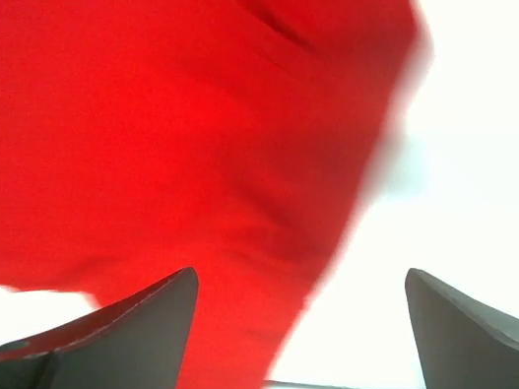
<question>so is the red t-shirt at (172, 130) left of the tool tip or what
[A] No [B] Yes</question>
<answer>B</answer>
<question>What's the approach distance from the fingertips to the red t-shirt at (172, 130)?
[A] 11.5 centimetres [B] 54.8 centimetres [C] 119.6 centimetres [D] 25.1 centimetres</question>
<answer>A</answer>
